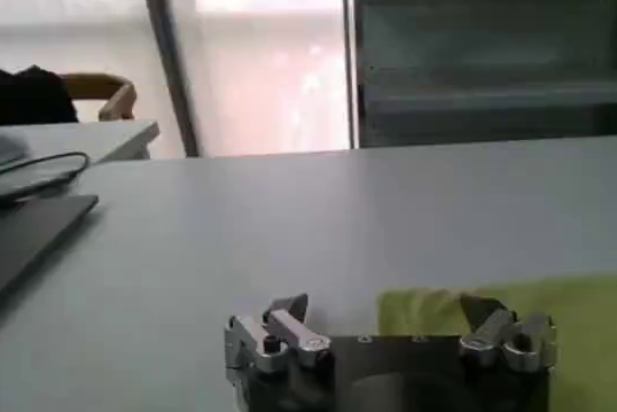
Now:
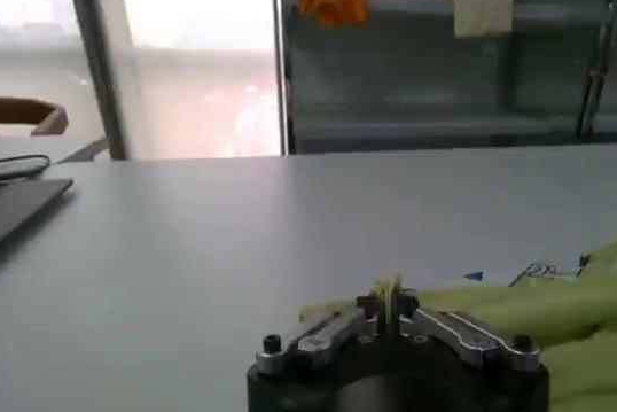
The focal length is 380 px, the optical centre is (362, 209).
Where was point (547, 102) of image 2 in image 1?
out of view
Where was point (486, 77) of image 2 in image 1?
[598, 28]
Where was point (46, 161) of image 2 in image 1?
[84, 160]
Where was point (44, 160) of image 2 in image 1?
[83, 159]
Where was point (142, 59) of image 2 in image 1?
[206, 24]
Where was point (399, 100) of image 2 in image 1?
[485, 61]
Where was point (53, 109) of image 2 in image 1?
[121, 84]
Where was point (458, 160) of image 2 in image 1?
[597, 158]
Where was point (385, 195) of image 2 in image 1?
[508, 228]
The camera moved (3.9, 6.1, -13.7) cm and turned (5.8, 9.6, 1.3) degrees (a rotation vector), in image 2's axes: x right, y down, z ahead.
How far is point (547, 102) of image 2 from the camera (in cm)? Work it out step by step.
Match in image 1: out of view, so can't triangulate
Estimated depth ≈ 165.9 cm
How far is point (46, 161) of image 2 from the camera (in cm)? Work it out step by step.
Match in image 1: (84, 160)
Lens distortion: small
Without the rotation = (84, 160) rotated by (-5.8, -9.6, -1.3) degrees = (-26, 202)
Disparity in x = -26 - 46 = -72 px
Pixels from centre = -26 - 362 = -388 px
Depth = (focal length × move right - pixels from centre × move ahead) / disparity = (380 × 3.9 - (-388) × (-13.7)) / (-72) = (1482 - 5315.6) / (-72) = -3833.6 / (-72) = 53.2 cm
